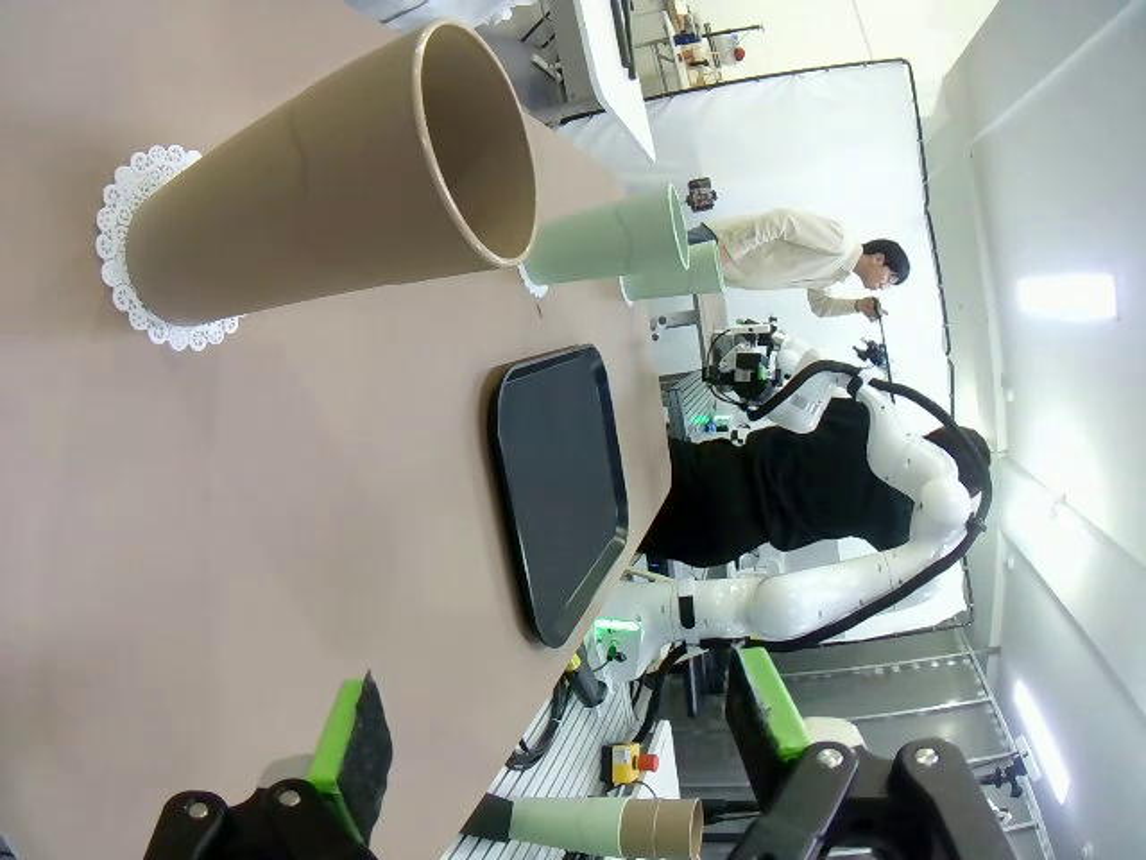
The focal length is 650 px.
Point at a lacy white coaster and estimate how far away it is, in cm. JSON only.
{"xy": [140, 178], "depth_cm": 22.4}
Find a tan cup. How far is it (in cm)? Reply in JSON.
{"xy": [391, 174], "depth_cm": 16.6}
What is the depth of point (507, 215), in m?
0.229
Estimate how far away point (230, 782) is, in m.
0.238
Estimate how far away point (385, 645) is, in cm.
36.9
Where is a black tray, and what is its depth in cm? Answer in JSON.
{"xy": [555, 447], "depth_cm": 66.4}
